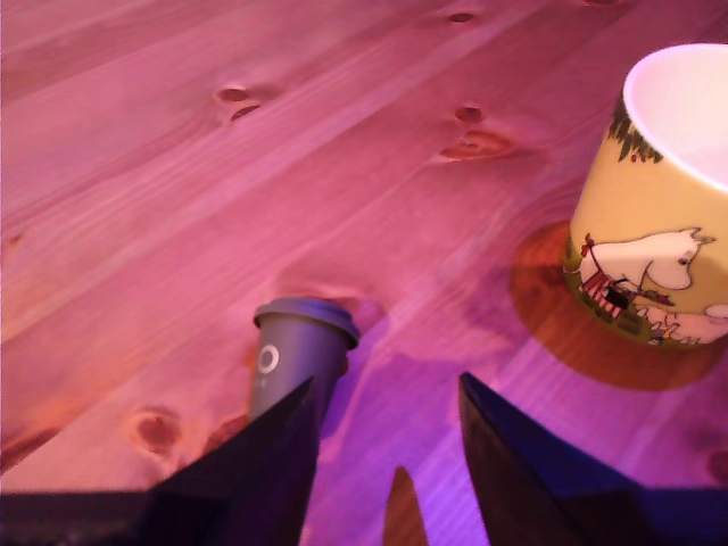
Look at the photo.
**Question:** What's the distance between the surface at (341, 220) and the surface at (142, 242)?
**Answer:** 86 mm

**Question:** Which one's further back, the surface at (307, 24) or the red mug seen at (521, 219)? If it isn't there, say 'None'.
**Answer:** None

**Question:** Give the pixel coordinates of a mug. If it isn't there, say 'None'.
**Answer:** (660, 228)

